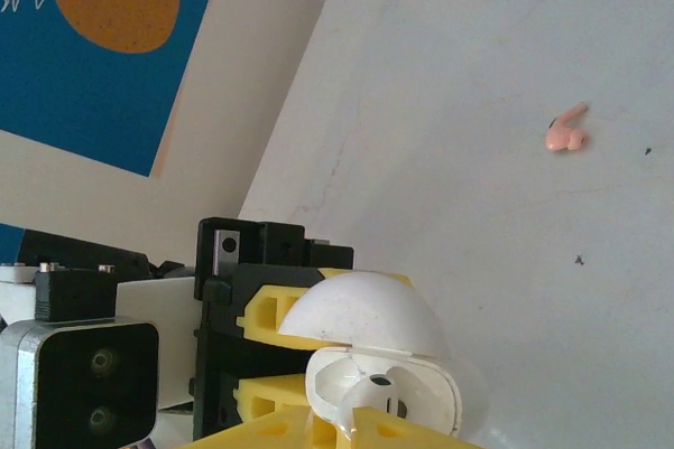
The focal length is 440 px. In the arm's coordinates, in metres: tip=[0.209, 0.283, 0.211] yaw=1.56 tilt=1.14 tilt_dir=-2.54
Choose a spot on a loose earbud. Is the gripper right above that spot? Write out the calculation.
Loose earbud: pixel (566, 130)
Where the gripper would land: (659, 436)
Error right in the picture ≈ -0.005 m
Error up in the picture ≈ 0.176 m
Picture right, in the arm's axes = (cos(yaw), sin(yaw)) = (cos(1.56), sin(1.56)) = (0.011, 1.000)
Picture up, in the arm's axes = (-sin(yaw), cos(yaw)) = (-1.000, 0.011)
Move = error right × picture right + error up × picture up = -0.005 × (0.011, 1.000) + 0.176 × (-1.000, 0.011) = (-0.176, -0.003) m
Target = tip + move = (0.209, 0.283) + (-0.176, -0.003) = (0.033, 0.280) m
Distance to move = √((-0.176)² + (-0.003)²) = 0.176 m
Lined up (within 0.02 m)? 0.176 ≥ 0.02, so no
